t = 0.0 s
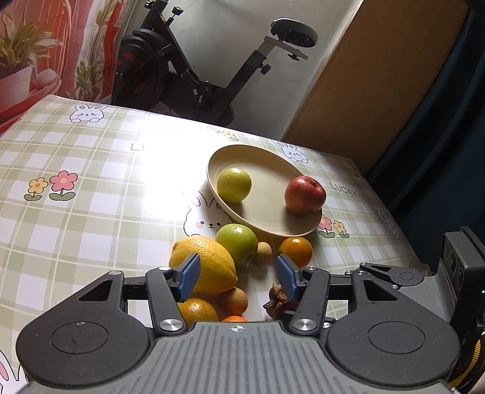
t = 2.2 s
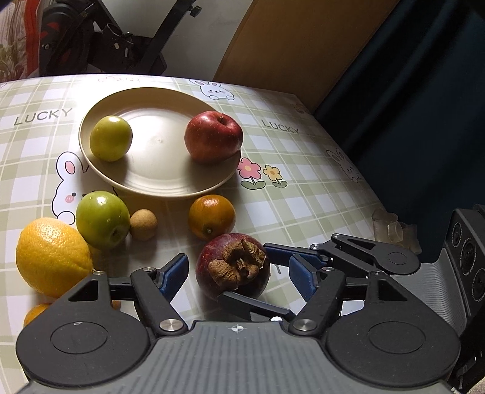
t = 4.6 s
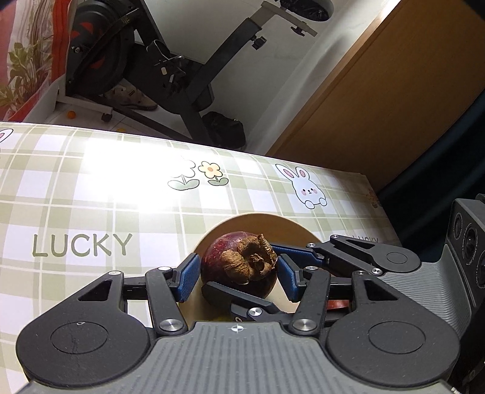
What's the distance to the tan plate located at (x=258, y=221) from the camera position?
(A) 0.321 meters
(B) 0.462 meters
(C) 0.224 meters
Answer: C
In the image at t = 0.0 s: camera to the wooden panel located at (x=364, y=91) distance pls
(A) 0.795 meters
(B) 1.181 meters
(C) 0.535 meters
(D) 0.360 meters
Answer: C
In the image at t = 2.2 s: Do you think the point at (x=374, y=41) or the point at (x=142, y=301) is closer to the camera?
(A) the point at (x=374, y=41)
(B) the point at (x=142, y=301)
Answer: B
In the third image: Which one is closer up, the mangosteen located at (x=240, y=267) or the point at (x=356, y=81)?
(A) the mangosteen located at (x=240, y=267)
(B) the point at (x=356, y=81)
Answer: A
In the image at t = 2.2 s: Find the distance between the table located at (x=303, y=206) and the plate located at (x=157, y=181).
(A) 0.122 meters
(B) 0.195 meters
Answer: B
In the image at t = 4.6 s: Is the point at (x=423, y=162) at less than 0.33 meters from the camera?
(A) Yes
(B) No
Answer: B
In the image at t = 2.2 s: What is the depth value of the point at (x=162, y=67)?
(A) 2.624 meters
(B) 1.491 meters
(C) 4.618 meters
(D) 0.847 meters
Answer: D
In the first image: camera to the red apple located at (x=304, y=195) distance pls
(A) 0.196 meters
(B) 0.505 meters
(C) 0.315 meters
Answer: C
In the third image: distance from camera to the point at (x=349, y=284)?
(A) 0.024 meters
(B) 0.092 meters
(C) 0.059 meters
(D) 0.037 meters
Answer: B
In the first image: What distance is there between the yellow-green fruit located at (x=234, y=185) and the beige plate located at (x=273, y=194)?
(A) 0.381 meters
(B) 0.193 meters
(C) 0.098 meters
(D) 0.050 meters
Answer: C
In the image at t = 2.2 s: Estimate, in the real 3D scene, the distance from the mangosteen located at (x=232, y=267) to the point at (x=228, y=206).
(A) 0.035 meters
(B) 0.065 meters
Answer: B
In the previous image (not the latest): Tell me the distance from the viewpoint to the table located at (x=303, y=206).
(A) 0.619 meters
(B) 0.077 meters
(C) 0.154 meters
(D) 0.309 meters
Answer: D
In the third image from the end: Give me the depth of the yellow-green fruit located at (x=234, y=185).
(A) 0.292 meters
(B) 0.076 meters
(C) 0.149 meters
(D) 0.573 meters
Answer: A
